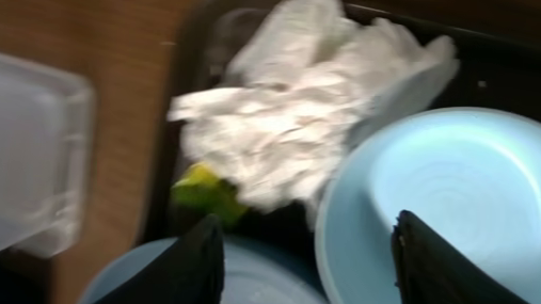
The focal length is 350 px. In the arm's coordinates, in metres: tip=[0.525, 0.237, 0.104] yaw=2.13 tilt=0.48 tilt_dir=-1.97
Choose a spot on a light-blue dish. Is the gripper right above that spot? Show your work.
Light-blue dish: pixel (504, 186)
Spot straight below the gripper: (345, 186)
Error right in the picture ≈ 0.075 m
Error up in the picture ≈ -0.003 m
Picture right, in the arm's axes = (cos(yaw), sin(yaw)) = (cos(2.13), sin(2.13)) = (-0.531, 0.848)
Picture up, in the arm's axes = (-sin(yaw), cos(yaw)) = (-0.848, -0.531)
Move = error right × picture right + error up × picture up = 0.075 × (-0.531, 0.848) + (-0.003) × (-0.848, -0.531) = (-0.037, 0.065) m
New position = tip + move = (0.525, 0.237) + (-0.037, 0.065) = (0.488, 0.302) m
Length of the move = √((-0.037)² + 0.065²) = 0.075 m
Lined up (within 0.02 m)? 0.075 ≥ 0.02, so no
